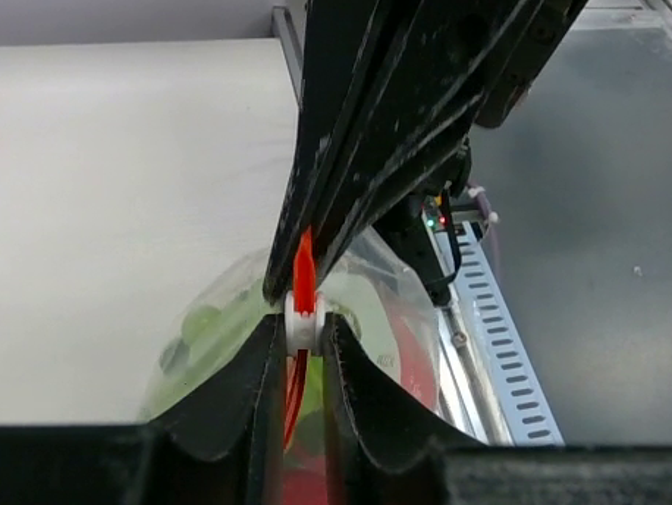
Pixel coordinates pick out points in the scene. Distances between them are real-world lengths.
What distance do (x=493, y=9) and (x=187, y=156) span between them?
0.46 metres

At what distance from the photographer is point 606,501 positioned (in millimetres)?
32

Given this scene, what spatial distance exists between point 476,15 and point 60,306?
406 millimetres

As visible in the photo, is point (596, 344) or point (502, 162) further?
point (502, 162)

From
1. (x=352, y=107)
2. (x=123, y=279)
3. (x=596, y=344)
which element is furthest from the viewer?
(x=596, y=344)

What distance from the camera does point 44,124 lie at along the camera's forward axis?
1.730 feet

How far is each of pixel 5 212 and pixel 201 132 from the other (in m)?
0.19

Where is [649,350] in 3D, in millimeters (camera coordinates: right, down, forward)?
(266, 83, 502)

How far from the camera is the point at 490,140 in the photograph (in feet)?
2.02

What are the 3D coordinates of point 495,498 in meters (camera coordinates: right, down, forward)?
(0.009, 0.014, 0.032)

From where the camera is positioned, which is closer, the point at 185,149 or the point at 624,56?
the point at 185,149

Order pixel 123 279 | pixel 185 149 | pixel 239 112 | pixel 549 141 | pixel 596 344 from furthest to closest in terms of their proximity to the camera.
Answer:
pixel 549 141
pixel 239 112
pixel 185 149
pixel 596 344
pixel 123 279

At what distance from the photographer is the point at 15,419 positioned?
37.8 centimetres

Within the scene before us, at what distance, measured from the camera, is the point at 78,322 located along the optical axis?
42.5 centimetres

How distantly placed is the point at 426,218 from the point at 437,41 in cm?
42.2

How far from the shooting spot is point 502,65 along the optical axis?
0.15m

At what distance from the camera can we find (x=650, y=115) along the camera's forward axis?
2.242 feet

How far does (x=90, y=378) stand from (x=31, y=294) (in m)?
0.09

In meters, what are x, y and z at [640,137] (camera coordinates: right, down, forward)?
(0.338, -0.128, 0.657)

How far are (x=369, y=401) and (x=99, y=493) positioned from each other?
6.4 centimetres

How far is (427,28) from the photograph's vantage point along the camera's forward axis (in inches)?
4.66

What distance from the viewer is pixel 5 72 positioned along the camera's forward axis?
556 mm

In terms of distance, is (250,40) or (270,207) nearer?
(270,207)
